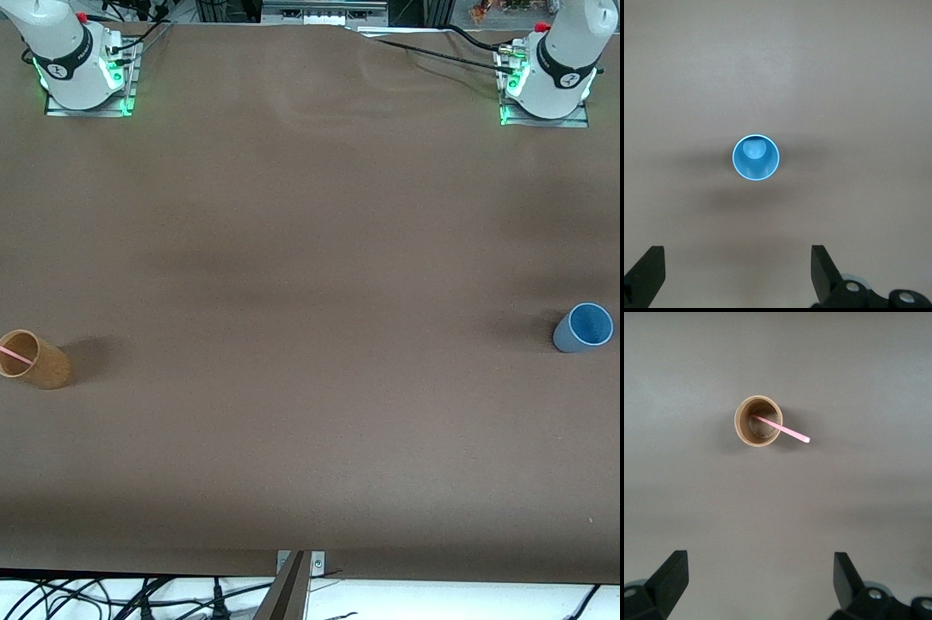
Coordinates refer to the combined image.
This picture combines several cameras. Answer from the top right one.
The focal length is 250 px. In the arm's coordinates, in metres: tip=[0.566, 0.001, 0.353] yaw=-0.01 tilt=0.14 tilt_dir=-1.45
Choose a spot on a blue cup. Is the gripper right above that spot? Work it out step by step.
Blue cup: pixel (756, 158)
Spot straight below the gripper: (746, 147)
Gap right in the image ≈ 0.022 m
Gap up in the image ≈ -0.025 m
Image right, in the arm's axes = (cos(yaw), sin(yaw)) = (cos(-0.01), sin(-0.01)) = (1.000, -0.010)
Image up, in the arm's axes = (-sin(yaw), cos(yaw)) = (0.010, 1.000)
Move = gap right × image right + gap up × image up = 0.022 × (1.000, -0.010) + (-0.025) × (0.010, 1.000) = (0.022, -0.025) m
Target = tip + move = (0.566, 0.001) + (0.022, -0.025) = (0.588, -0.024) m
Length of the move = √(0.022² + (-0.025)²) = 0.033 m
Lined up (within 0.02 m)? 0.033 ≥ 0.02, so no
